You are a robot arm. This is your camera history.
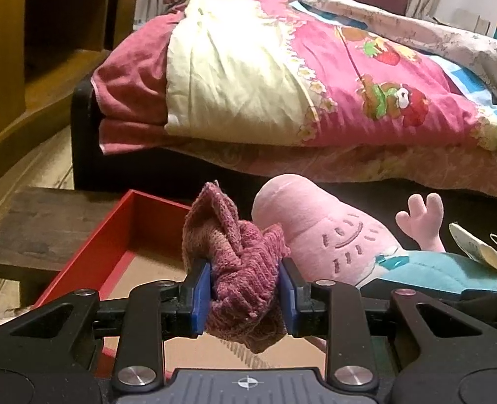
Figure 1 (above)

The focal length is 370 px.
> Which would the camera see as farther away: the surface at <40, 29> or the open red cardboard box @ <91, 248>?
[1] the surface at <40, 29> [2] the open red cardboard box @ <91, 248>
[1] the surface at <40, 29>
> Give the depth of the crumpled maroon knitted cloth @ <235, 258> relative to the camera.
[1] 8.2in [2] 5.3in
[2] 5.3in
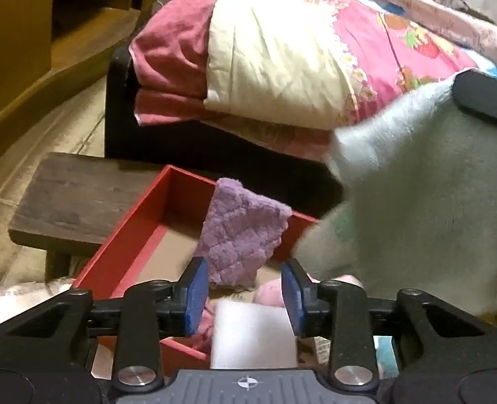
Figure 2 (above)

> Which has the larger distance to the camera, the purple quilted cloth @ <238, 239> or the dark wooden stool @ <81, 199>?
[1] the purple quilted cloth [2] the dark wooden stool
[2] the dark wooden stool
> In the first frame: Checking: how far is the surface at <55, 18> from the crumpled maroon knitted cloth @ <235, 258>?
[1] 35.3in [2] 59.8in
[2] 59.8in
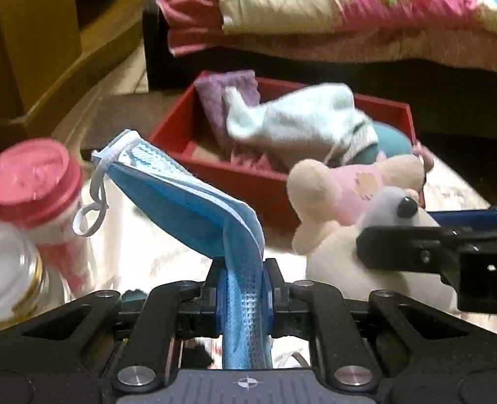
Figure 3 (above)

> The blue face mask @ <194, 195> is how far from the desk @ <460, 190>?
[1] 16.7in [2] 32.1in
[1] 16.7in
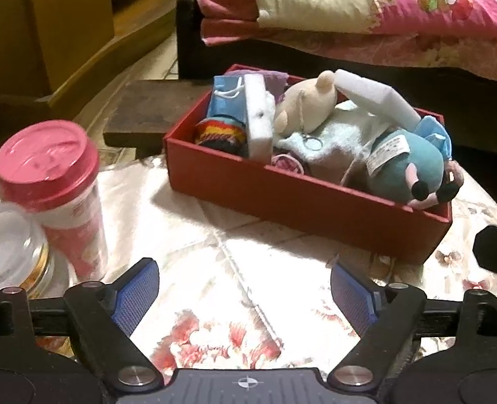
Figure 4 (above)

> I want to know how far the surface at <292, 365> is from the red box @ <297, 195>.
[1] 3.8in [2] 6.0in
[2] 6.0in
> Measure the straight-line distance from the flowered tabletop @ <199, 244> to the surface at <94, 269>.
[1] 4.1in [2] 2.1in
[1] 4.1in
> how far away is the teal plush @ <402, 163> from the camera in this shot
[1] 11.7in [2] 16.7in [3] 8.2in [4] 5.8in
[1] 11.7in
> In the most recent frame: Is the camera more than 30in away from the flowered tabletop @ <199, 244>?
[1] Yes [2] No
[2] No
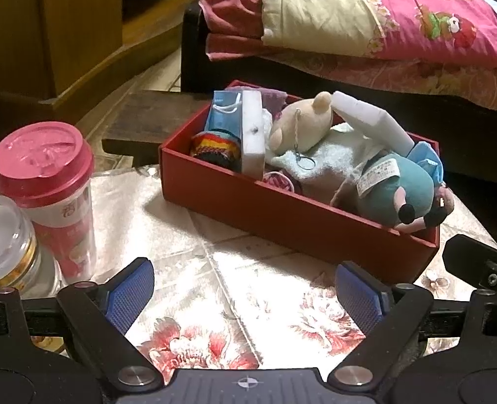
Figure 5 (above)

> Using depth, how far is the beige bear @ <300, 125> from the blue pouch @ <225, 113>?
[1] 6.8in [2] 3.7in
[2] 3.7in
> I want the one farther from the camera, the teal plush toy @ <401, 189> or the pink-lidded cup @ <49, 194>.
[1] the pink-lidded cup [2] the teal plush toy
[2] the teal plush toy
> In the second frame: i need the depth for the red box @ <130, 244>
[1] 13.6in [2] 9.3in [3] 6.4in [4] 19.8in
[1] 13.6in
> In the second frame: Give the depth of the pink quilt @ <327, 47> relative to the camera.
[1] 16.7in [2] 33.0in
[1] 16.7in
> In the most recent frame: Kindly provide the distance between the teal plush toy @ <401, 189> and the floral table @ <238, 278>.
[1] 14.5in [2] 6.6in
[2] 6.6in
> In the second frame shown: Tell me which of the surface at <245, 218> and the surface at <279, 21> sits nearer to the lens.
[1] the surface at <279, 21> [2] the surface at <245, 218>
[2] the surface at <245, 218>
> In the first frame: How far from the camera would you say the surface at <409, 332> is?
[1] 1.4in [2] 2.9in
[2] 2.9in
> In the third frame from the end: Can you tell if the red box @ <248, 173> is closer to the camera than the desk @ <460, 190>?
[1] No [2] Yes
[2] Yes
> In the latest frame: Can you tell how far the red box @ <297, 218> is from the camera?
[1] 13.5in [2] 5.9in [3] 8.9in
[1] 13.5in
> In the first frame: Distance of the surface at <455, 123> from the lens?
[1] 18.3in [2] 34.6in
[1] 18.3in
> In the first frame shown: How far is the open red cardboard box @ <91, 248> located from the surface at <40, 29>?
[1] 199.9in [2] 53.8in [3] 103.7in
[2] 53.8in
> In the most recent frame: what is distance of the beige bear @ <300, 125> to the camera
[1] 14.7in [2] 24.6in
[1] 14.7in
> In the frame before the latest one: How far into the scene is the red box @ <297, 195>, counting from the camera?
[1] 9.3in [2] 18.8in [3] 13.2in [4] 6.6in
[3] 13.2in
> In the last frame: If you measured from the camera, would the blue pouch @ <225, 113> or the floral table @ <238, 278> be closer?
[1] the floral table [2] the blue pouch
[1] the floral table
